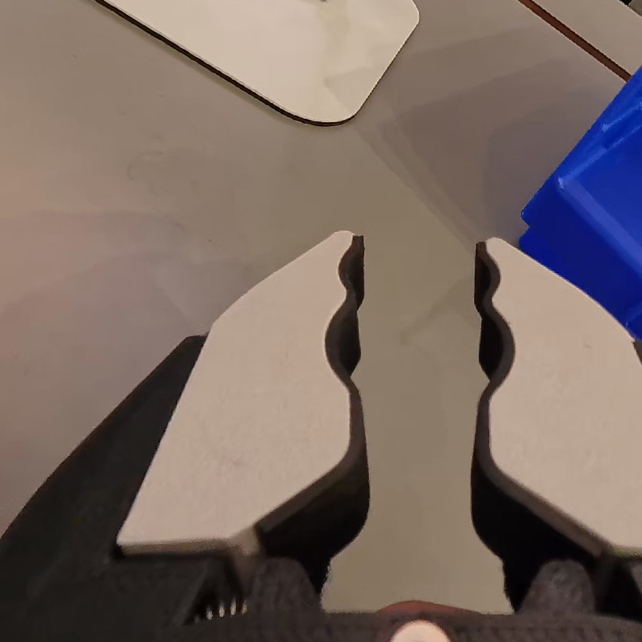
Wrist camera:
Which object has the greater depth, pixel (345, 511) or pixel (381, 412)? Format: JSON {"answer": "pixel (381, 412)"}
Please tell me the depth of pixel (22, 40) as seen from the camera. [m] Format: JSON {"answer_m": 0.221}
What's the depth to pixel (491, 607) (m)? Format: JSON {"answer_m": 0.174}
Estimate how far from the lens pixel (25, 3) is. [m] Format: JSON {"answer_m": 0.231}
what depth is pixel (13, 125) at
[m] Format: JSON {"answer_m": 0.203}
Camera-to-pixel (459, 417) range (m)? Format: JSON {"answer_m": 0.203}
